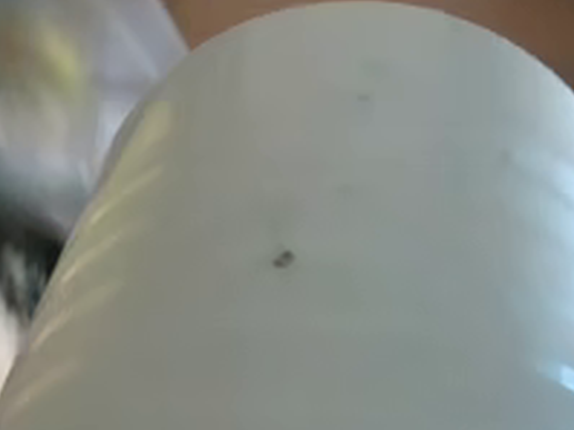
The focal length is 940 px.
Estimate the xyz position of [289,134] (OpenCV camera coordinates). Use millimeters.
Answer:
(0, -8, 91)

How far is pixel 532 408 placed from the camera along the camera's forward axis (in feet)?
0.239

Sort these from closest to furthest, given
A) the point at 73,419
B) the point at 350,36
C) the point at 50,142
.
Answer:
the point at 73,419
the point at 350,36
the point at 50,142

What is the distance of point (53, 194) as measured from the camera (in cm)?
65.0

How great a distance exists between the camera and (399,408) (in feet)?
0.230

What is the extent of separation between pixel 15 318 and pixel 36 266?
4.6 centimetres

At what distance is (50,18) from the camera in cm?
58.7

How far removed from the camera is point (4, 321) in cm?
62.8

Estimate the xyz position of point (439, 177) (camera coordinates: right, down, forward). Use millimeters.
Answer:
(14, -4, 88)

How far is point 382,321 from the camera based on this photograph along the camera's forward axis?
0.075m

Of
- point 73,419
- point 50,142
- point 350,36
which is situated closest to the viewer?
point 73,419

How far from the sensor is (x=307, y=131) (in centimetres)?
9.1

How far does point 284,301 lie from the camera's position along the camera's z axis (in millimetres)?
77

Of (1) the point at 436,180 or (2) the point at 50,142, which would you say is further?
(2) the point at 50,142

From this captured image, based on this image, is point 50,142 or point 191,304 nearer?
point 191,304

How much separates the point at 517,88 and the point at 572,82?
988 millimetres

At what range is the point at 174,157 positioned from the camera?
9.6 cm

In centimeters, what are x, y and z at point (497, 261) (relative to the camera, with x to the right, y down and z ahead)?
(1.9, 0.4, 8.2)

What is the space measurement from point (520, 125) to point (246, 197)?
3.1cm

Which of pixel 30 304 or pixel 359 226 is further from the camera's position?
pixel 30 304
